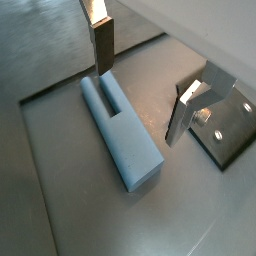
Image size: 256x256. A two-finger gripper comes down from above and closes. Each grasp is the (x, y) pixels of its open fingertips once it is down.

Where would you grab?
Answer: [[93, 138], [137, 111]]

